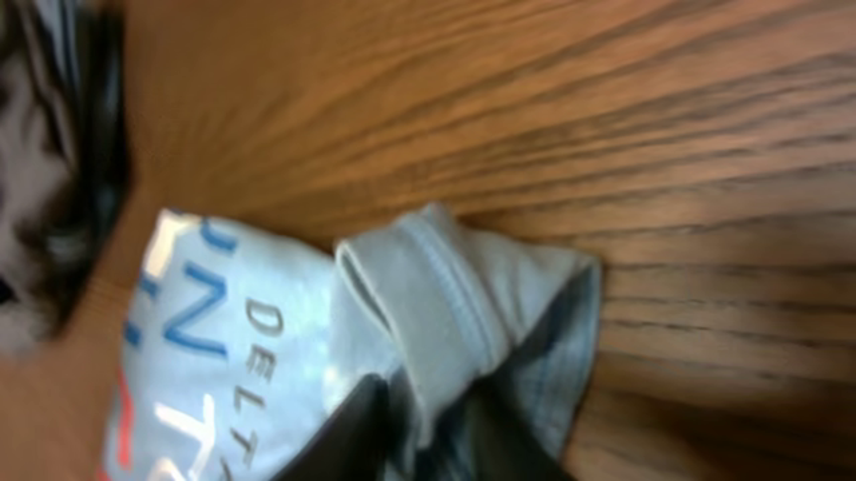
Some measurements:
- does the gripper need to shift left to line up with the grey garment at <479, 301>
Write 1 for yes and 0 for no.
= 0
